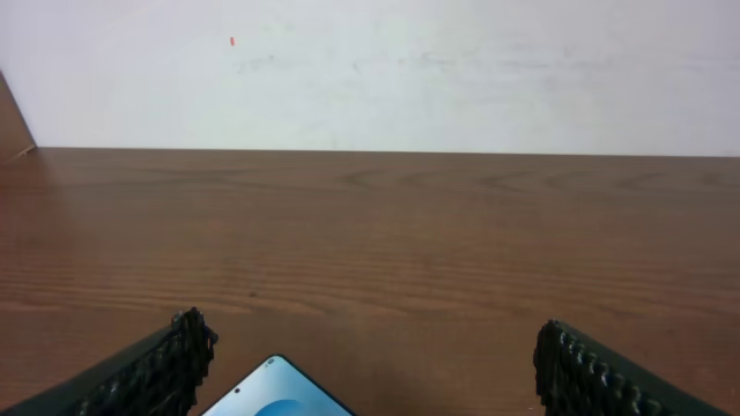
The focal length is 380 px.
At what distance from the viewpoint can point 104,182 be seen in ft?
1.705

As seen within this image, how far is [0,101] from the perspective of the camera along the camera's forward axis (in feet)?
1.868

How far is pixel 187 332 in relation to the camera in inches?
3.52

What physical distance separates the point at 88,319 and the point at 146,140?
39.0 cm

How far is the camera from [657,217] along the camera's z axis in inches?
18.13

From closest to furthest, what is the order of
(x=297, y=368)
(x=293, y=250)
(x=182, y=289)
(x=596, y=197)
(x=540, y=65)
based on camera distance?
(x=297, y=368) → (x=182, y=289) → (x=293, y=250) → (x=596, y=197) → (x=540, y=65)

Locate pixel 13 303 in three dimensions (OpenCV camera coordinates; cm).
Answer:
(-31.5, 8.3, 32.6)

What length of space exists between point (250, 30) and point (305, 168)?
0.208 metres

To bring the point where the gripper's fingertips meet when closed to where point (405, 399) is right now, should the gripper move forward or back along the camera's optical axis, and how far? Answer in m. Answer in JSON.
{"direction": "forward", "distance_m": 0.161}

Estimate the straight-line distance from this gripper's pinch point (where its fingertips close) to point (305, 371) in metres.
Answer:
0.204

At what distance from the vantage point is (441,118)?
594mm

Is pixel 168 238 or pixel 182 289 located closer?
pixel 182 289

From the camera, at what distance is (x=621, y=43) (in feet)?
1.765

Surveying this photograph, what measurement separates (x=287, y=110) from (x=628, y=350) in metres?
0.519

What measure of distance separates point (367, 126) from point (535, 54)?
270 millimetres

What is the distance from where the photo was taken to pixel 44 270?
1.185 ft

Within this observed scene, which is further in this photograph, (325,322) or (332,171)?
(332,171)

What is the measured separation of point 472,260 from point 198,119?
47.6cm

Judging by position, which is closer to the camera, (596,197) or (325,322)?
(325,322)

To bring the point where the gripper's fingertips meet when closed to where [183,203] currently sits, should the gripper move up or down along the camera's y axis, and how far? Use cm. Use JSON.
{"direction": "up", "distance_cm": 3.9}

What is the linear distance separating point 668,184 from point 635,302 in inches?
11.98

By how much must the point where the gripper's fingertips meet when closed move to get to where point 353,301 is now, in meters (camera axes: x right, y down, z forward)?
(-0.017, 0.049, 0.239)

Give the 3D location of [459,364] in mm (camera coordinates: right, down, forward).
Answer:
(65, 117, 280)

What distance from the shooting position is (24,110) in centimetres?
59.1

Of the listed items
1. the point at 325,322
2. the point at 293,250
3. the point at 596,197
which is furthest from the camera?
the point at 596,197

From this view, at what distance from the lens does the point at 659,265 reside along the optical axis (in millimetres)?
382

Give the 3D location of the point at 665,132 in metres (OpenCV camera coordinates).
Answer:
(0.478, -0.124, 0.607)
